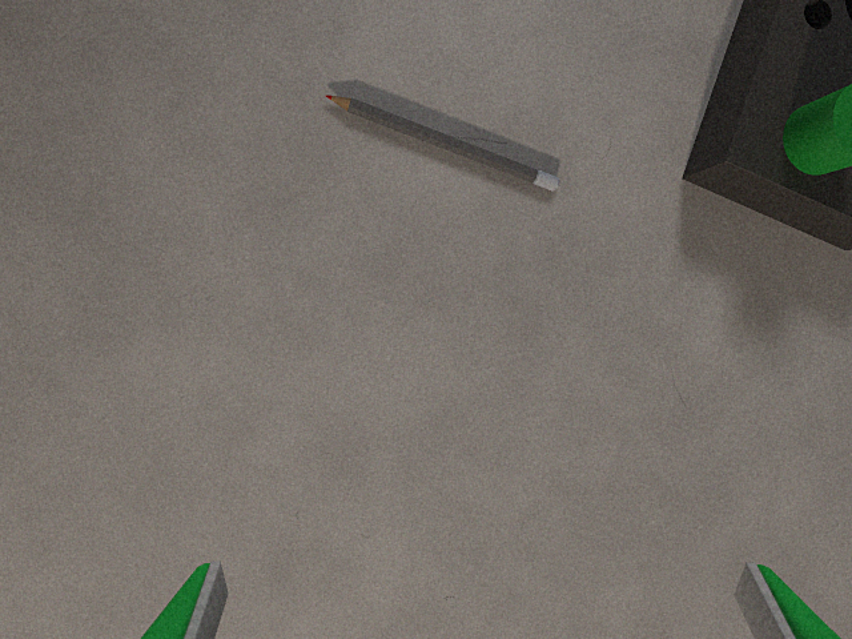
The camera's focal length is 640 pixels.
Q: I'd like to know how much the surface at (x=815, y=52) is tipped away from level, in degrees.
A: 0°
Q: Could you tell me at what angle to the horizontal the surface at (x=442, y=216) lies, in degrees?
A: 0°
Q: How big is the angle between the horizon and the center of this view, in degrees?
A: 81°
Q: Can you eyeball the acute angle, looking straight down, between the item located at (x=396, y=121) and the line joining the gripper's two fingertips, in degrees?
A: 18°
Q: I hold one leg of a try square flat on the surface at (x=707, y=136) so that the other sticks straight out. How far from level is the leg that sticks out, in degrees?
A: 0°
